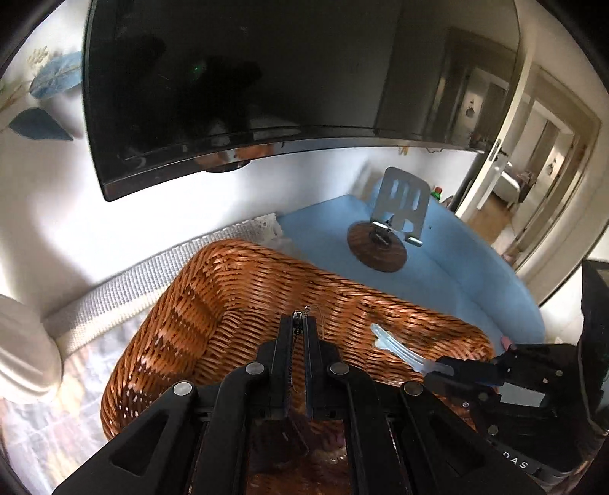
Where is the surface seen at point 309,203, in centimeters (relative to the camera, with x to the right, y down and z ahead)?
(1.5, -8.8, 35.6)

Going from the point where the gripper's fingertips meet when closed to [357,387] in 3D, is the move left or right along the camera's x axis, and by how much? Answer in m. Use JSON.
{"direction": "right", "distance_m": 0.019}

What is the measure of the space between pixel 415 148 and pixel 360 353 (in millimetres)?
467

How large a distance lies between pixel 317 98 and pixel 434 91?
15.8cm

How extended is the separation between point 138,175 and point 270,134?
6.6cm

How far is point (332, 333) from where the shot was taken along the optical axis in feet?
0.67

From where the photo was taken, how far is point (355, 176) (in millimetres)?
384

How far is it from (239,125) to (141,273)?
196mm

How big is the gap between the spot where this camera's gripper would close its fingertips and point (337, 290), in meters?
0.07

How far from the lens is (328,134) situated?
0.13 m

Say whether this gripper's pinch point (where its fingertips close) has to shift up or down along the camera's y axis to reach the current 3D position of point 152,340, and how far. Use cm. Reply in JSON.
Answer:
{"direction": "down", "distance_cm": 2.0}

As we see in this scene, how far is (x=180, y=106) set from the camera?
70 mm

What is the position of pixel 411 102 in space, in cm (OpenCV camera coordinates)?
(9.6, -13.6, 15.2)

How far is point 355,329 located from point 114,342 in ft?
0.74

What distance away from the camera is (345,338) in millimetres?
203

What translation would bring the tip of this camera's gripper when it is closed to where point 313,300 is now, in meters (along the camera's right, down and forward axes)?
(0.012, -0.001, 0.065)

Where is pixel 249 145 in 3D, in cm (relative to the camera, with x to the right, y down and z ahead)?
(-2.4, -5.6, 10.3)

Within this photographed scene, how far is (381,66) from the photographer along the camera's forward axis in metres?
0.11

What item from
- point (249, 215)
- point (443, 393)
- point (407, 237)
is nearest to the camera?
point (443, 393)

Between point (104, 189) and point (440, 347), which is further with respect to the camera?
point (440, 347)

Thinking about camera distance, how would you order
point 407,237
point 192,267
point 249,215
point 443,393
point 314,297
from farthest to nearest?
point 249,215 > point 407,237 > point 314,297 > point 192,267 > point 443,393

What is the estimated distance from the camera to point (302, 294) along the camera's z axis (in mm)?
196

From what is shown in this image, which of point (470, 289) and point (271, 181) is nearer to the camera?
point (271, 181)

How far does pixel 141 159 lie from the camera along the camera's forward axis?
0.07m

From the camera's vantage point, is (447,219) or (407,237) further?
(447,219)

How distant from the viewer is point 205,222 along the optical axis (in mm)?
250

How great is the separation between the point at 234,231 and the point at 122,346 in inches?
7.08
